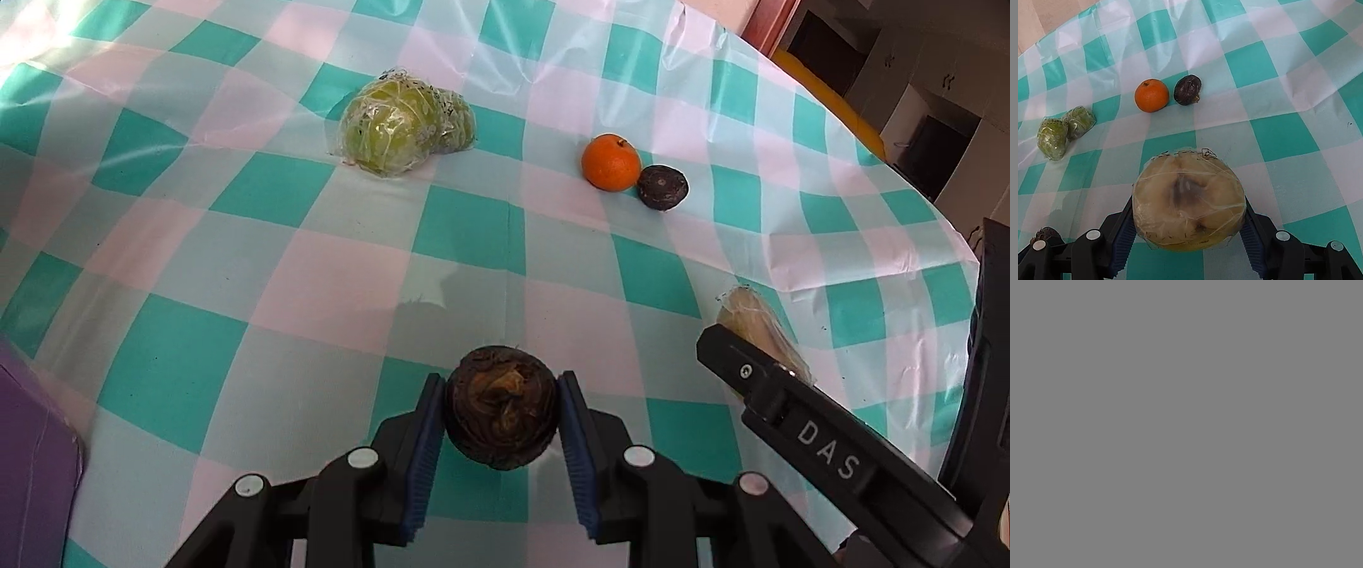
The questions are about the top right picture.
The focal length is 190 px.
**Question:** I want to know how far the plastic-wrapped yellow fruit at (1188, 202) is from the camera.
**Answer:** 9.3 centimetres

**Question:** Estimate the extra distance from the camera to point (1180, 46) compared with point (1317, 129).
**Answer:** 10.3 centimetres

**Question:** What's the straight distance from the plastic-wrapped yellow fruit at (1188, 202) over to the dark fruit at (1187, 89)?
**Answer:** 15.7 centimetres

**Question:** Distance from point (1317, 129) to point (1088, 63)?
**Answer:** 34.8 centimetres

